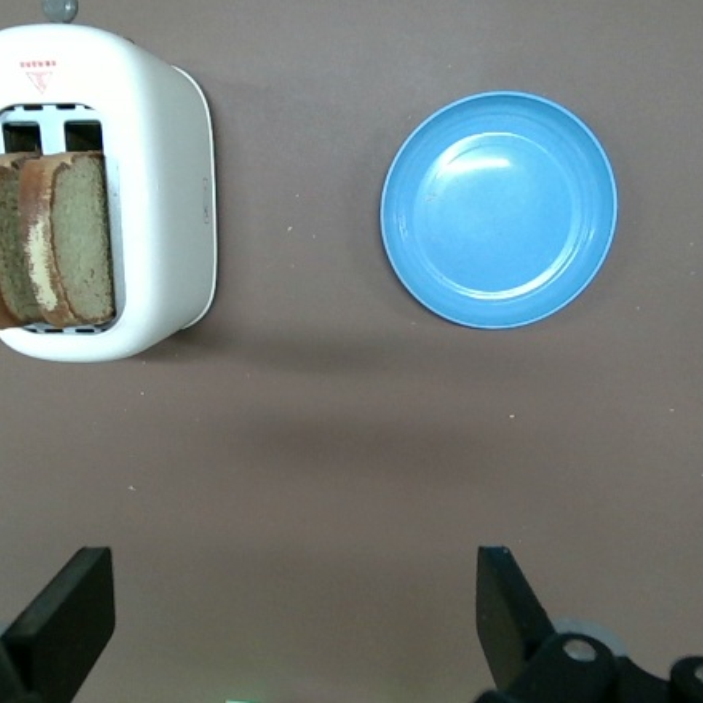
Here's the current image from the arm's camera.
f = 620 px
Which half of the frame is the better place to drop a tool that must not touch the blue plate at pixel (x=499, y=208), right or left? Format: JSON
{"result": "left"}
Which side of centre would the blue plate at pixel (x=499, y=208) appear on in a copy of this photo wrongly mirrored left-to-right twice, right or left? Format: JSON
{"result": "right"}
